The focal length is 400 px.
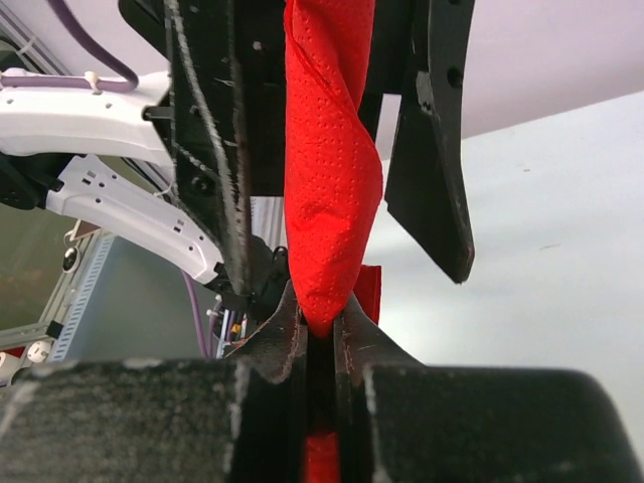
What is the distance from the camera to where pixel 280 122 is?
16.8cm

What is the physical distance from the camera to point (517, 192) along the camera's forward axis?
0.571 m

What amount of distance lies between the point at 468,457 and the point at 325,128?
0.081m

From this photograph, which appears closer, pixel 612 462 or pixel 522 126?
pixel 612 462

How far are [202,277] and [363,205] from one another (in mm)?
421

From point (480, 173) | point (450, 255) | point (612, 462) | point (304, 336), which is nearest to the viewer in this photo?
point (612, 462)

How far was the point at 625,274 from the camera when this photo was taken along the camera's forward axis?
452 millimetres

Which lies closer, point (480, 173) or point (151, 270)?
point (480, 173)

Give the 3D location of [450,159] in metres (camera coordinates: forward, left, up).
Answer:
(0.145, -0.046, 0.031)

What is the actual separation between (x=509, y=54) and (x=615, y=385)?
0.487m

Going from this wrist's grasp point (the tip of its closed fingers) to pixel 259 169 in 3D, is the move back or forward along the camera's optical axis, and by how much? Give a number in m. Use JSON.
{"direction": "forward", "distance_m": 0.029}

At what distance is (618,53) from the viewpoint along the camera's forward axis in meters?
0.599

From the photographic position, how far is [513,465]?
0.097ft

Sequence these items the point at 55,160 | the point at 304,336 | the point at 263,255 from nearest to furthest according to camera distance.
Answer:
the point at 304,336, the point at 55,160, the point at 263,255

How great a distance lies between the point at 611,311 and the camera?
435mm

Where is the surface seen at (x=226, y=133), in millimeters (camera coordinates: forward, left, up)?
(129, 33, 36)

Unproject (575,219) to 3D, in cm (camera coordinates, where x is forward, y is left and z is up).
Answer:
(51.3, -32.7, 3.2)

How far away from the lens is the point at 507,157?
0.616 metres

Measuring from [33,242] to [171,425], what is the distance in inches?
69.35

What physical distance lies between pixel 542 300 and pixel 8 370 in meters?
0.897

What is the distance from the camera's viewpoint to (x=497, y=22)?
570 millimetres

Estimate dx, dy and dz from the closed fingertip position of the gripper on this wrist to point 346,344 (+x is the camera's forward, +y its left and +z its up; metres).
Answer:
(-0.063, -0.006, -0.005)

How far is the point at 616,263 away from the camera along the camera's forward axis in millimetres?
462

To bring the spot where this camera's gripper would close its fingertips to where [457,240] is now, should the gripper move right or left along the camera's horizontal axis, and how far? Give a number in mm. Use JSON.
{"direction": "right", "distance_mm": 47}

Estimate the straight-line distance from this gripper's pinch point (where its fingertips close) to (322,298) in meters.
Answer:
0.045

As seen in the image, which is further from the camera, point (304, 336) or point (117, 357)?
point (117, 357)

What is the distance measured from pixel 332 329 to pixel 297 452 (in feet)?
0.127
